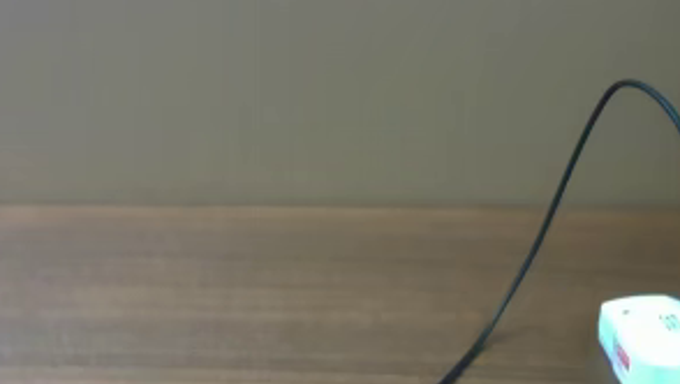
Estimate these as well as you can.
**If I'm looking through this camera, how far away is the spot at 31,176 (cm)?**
70.7 cm

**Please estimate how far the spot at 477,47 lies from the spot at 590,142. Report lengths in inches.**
4.8 in

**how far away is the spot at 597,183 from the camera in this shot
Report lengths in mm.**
612 mm

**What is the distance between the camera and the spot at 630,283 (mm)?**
494 mm

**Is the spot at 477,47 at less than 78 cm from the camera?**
yes

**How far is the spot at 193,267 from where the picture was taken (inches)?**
22.6 in

